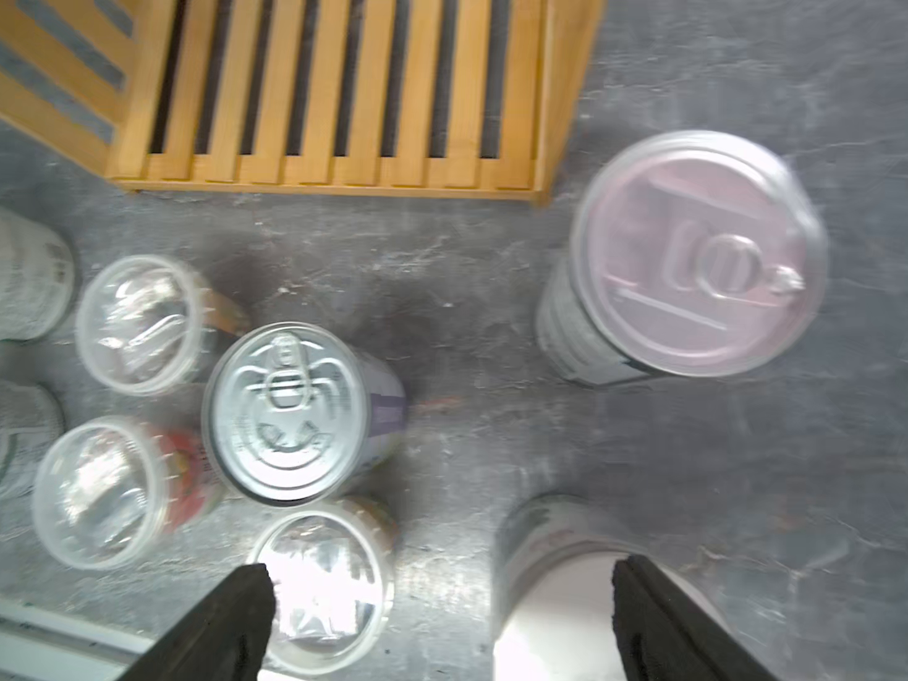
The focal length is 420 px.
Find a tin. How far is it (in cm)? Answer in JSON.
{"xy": [303, 403], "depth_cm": 18.2}
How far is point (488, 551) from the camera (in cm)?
24.4
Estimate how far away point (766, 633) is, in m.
0.223
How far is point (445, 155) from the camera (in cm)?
27.0
